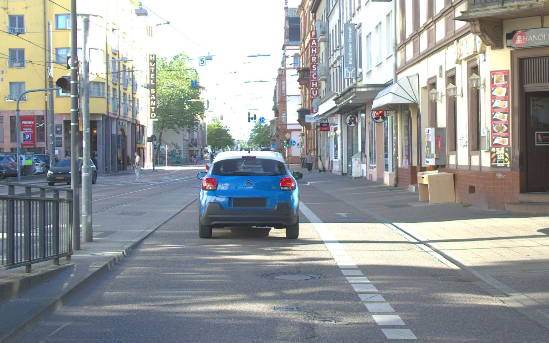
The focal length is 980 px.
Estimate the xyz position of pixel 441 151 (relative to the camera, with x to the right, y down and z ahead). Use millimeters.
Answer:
(4576, -453, 26547)

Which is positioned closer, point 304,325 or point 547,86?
point 304,325

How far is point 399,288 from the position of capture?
11.2 meters

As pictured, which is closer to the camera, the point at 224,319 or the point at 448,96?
the point at 224,319

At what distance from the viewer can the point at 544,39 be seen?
20.4 m

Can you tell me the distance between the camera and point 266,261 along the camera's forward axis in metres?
13.9

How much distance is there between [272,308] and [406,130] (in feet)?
85.7

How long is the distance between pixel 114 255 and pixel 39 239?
308cm

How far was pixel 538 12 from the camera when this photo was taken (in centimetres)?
1936

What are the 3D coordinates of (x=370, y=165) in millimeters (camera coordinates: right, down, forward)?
(4841, -98, 48466)

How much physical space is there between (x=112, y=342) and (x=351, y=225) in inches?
470

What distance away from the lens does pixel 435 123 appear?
30.4m

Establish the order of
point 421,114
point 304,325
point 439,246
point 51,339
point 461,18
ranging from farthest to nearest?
point 421,114 > point 461,18 > point 439,246 > point 304,325 > point 51,339

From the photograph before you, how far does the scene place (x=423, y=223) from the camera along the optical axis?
64.8ft

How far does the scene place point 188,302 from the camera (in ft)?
33.1

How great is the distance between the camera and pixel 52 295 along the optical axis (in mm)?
9909

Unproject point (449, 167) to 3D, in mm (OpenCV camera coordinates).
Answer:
(4907, -15, 27277)

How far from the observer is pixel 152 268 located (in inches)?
510

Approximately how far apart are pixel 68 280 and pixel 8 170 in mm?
49881

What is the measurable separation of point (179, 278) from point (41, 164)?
55837 millimetres

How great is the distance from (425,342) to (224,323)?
185 cm

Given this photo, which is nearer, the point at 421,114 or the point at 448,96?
the point at 448,96

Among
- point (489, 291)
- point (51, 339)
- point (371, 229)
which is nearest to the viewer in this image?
point (51, 339)
